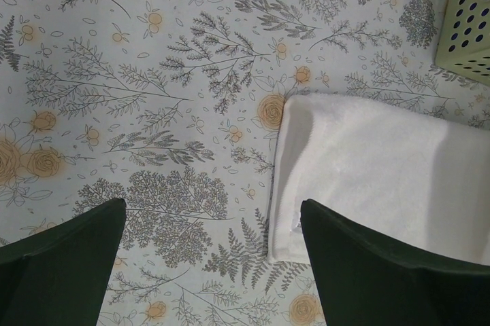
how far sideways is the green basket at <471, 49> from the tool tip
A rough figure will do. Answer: It's 29 centimeters to the right.
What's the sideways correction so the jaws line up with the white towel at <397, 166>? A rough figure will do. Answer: 22 centimeters to the right or so.
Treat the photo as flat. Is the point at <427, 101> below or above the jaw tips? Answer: The point at <427, 101> appears above the jaw tips in the photo.
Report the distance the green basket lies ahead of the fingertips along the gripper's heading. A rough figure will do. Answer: Roughly 23 centimeters ahead of the tips.
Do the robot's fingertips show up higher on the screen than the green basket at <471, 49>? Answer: No.
